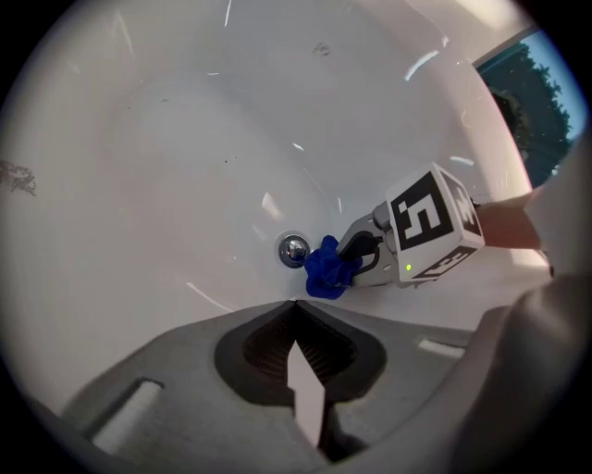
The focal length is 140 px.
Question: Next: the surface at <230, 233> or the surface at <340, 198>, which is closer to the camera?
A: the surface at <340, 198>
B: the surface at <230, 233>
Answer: B

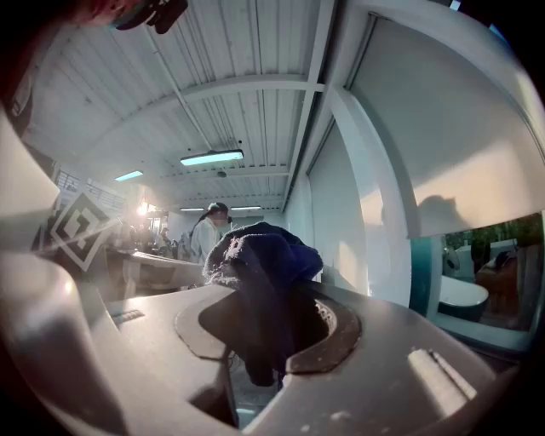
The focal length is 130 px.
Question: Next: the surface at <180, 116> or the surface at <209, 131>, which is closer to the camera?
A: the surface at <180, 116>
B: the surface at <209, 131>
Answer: A

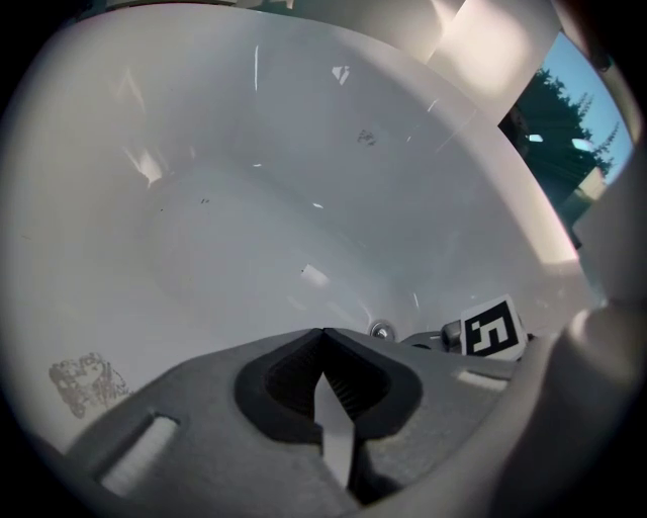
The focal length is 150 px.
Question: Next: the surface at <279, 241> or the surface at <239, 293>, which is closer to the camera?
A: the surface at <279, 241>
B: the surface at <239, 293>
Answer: B

